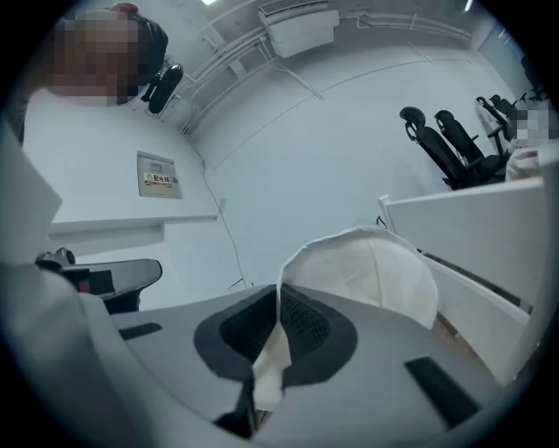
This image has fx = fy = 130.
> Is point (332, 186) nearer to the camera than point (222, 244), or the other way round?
Point (332, 186).
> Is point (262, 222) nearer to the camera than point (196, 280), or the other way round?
Point (196, 280).
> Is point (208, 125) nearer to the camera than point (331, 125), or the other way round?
Point (331, 125).
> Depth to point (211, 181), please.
I'd estimate 1.50 m.
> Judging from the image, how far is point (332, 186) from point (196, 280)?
approx 1.42 m
